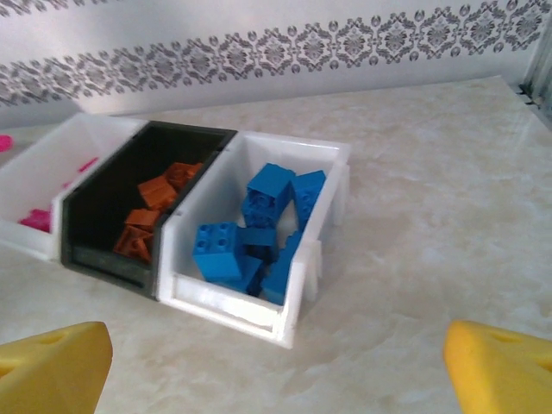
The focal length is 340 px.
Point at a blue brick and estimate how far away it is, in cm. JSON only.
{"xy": [274, 284], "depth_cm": 27.5}
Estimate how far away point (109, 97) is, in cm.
57.9
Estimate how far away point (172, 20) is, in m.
0.488
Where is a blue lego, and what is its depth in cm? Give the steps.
Location: (219, 252)
Opposite edges: (216, 223), (220, 280)
Size in pixels = √((220 - 216)² + (280 - 223)²) = 57 px
True size ≈ 4.7 cm
Distance = focal length · true size / size in pixels = 340 · 4.7 / 57 = 28.0 cm
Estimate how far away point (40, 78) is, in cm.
56.0
